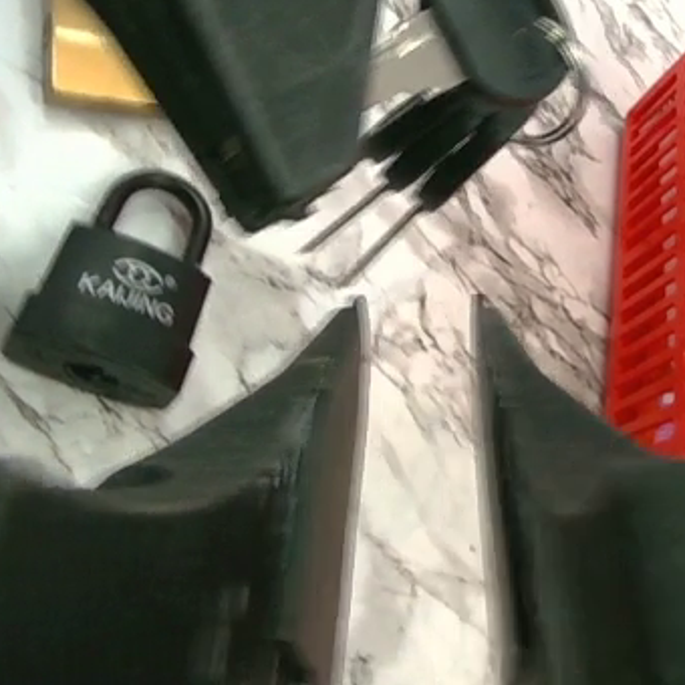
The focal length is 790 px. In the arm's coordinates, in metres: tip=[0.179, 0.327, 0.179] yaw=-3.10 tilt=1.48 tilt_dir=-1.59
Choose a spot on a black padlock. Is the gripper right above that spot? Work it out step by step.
Black padlock: at (111, 287)
Spot straight below the gripper: (172, 519)
Error right in the picture ≈ -0.040 m
Error up in the picture ≈ 0.064 m
Picture right, in the arm's axes = (cos(yaw), sin(yaw)) = (cos(-3.10), sin(-3.10)) = (-0.999, -0.042)
Picture up, in the arm's axes = (-sin(yaw), cos(yaw)) = (0.042, -0.999)
Move = error right * picture right + error up * picture up = -0.040 * (-0.999, -0.042) + 0.064 * (0.042, -0.999) = (0.043, -0.062) m
New position = tip + move = (0.179, 0.327) + (0.043, -0.062) = (0.222, 0.265) m
Length of the move = sqrt(0.043^2 + (-0.062)^2) = 0.075 m
Lined up (within 0.02 m)? 0.075 >= 0.02, so no
